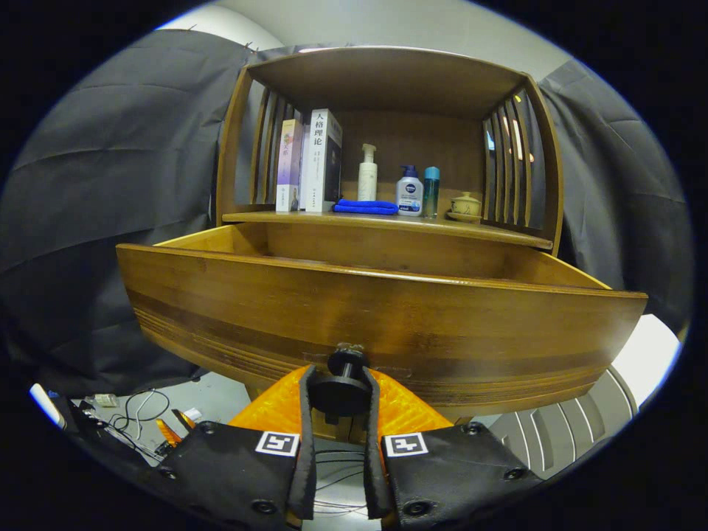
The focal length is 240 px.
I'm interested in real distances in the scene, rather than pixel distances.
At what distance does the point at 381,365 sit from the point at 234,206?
387 mm

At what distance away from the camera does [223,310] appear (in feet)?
0.520

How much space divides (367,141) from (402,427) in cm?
69.6

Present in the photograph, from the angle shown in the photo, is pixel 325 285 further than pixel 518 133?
No

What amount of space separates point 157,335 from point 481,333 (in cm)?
30.0

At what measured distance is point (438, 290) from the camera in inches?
5.00

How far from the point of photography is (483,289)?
12.1 cm

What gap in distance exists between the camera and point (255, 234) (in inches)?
16.77

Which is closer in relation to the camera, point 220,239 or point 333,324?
point 333,324

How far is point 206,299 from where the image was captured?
0.158 meters

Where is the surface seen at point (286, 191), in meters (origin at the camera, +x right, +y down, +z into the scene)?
(-0.134, -0.173, 0.453)

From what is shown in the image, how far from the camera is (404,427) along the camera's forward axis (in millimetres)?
75

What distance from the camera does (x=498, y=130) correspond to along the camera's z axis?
0.412m

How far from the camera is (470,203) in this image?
1.640 ft

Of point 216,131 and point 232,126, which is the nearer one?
point 232,126

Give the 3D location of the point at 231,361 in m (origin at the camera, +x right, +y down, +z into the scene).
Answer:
(-0.104, 0.093, 0.172)

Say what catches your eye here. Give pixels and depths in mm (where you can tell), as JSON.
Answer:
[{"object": "white-and-blue bottle", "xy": [409, 192], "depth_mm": 509}, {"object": "floor", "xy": [150, 427]}, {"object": "folded blue cloth", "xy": [366, 207], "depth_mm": 484}, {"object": "small lidded cup", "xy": [464, 206], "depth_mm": 507}, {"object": "white pump bottle", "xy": [368, 173], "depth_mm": 518}]

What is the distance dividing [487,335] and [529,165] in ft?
1.335
